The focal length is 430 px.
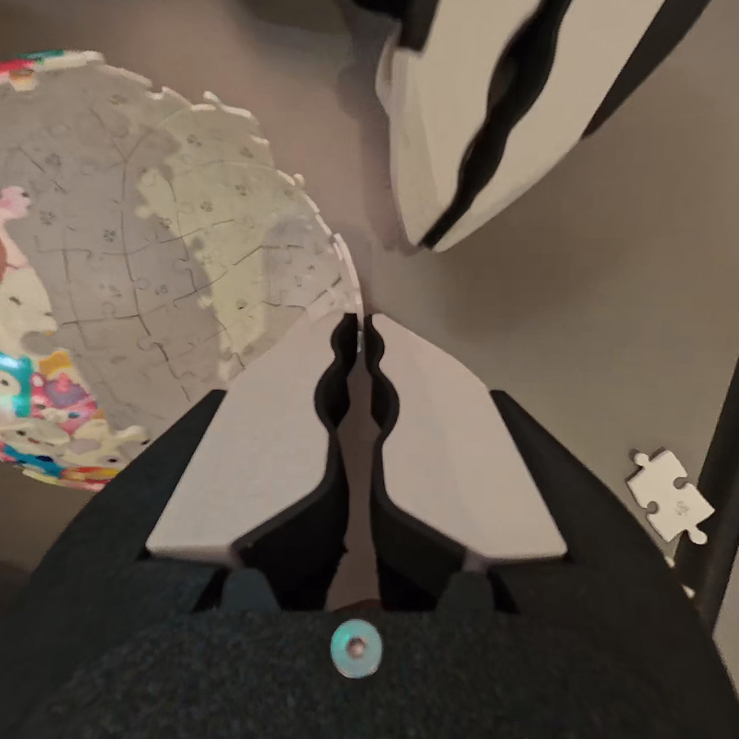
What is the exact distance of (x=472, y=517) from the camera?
6.9cm

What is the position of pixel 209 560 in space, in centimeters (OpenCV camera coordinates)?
(-2.3, 2.8, 6.3)

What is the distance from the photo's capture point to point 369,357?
4.71 inches

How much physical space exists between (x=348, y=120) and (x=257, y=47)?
67mm

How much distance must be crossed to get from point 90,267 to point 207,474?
51 mm

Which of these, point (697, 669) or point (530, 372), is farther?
point (530, 372)

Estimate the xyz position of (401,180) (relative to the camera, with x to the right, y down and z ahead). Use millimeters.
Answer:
(10, -60, 132)

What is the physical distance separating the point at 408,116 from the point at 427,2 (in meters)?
0.03

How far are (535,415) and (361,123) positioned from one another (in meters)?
0.17

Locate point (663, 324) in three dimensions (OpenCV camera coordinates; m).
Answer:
(0.136, -0.022, 0.199)

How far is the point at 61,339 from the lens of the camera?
0.08 meters

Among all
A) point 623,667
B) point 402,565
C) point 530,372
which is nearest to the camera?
point 623,667

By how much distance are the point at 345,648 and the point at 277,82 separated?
0.26 meters

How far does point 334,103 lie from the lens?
21.7cm

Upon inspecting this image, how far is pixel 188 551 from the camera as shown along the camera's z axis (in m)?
0.06

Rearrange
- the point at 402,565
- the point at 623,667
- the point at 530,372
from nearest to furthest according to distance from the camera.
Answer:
the point at 623,667 < the point at 402,565 < the point at 530,372

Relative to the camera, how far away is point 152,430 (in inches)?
3.98

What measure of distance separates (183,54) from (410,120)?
18.5 centimetres

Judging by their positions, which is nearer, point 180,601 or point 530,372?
point 180,601

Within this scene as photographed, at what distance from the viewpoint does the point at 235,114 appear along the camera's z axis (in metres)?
0.14

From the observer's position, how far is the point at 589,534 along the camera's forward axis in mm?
68

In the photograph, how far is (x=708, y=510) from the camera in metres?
0.19
